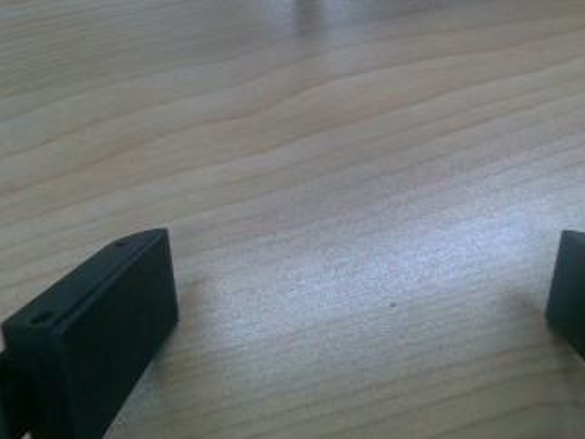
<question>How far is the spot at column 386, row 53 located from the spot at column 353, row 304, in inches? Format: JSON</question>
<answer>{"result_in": 4}</answer>
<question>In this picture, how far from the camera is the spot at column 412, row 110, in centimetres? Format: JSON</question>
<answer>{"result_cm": 12}</answer>
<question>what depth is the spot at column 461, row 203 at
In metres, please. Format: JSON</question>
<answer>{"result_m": 0.11}</answer>
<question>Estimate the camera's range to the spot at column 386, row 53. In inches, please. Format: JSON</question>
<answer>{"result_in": 5}</answer>
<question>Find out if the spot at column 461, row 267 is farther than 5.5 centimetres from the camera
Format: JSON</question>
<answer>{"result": true}</answer>
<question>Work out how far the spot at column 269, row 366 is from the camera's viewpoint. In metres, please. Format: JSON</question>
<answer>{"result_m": 0.09}</answer>
